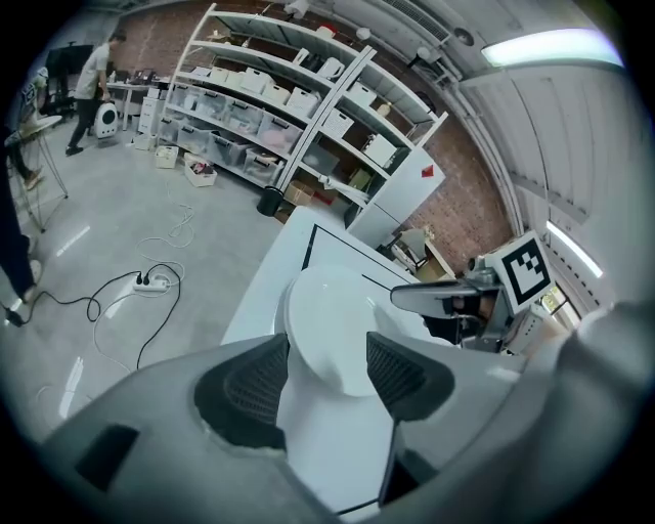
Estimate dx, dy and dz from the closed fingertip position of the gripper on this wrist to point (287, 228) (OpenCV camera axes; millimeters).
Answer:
(-71, -97, 126)

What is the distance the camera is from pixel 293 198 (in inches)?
65.39

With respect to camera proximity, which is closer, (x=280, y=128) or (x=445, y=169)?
(x=280, y=128)

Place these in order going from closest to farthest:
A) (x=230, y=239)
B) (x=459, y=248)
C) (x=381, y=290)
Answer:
1. (x=381, y=290)
2. (x=230, y=239)
3. (x=459, y=248)

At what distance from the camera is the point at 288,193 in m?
1.64

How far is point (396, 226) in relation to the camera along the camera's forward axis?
76.33 inches

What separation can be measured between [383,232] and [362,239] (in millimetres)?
296

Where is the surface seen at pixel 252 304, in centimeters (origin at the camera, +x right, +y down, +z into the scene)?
(-6.8, 4.4, 13.0)

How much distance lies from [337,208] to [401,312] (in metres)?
2.21

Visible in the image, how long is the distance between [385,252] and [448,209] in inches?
66.41

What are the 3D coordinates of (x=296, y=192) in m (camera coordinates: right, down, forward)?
(-0.340, -0.708, 1.622)

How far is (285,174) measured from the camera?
1541mm

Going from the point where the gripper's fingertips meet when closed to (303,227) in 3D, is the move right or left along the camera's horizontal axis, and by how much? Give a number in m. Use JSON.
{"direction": "left", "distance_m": 0.049}

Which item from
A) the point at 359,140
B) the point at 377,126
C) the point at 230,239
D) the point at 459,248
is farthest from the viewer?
the point at 459,248

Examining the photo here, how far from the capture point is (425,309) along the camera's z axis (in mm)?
160

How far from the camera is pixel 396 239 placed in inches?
72.06

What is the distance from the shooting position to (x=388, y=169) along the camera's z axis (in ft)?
5.22

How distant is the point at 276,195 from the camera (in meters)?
1.48

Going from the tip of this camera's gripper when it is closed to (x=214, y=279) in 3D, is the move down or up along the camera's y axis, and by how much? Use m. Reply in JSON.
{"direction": "down", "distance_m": 0.098}

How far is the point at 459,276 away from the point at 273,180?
4.62 metres

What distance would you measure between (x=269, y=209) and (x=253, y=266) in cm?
71.2

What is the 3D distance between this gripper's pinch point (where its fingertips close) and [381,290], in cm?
18.9

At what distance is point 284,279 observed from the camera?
0.557 feet

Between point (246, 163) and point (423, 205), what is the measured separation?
2.65 meters

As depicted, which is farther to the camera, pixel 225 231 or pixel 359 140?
pixel 359 140

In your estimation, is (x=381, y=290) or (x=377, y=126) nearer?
(x=381, y=290)

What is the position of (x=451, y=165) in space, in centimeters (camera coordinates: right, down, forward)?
(197.2, -144.7, 183.1)
